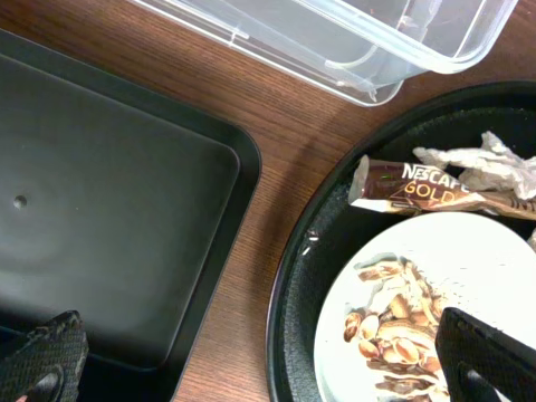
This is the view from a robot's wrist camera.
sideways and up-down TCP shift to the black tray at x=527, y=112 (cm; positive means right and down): 20.3, -1.2
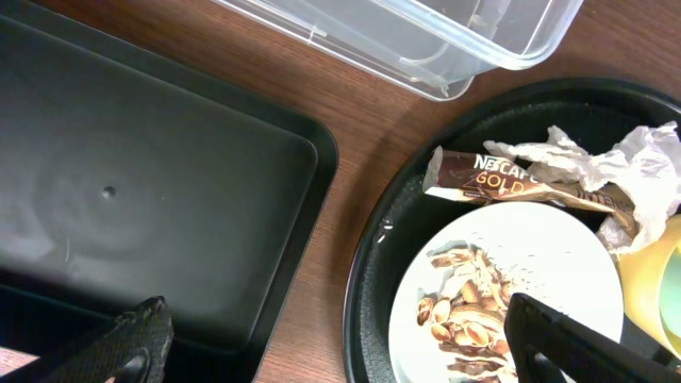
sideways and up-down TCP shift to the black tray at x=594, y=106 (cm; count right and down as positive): 20.5, -1.2
